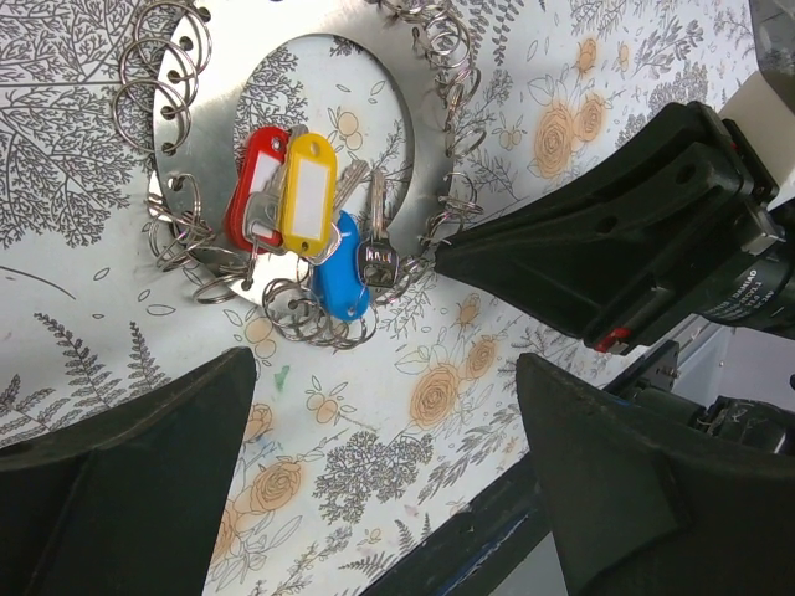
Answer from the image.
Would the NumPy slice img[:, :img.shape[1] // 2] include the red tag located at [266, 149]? yes
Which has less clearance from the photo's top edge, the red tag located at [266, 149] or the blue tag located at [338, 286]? the red tag
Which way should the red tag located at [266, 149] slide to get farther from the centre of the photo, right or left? left
